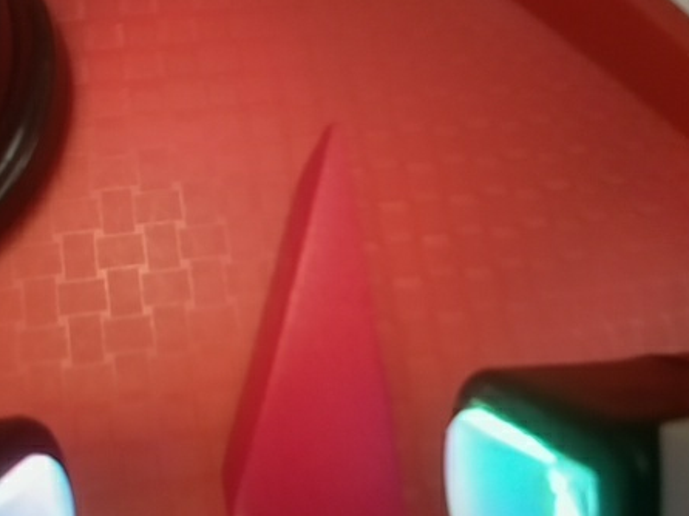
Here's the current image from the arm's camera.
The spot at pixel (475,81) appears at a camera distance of 0.13 m.
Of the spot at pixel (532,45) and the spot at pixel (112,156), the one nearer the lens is the spot at pixel (112,156).
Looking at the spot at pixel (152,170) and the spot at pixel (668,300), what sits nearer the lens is the spot at pixel (152,170).
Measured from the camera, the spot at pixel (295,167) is 0.12 m away.
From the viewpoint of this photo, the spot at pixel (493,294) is 0.12 m away.
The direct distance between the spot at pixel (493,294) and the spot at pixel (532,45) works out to 0.07 m.
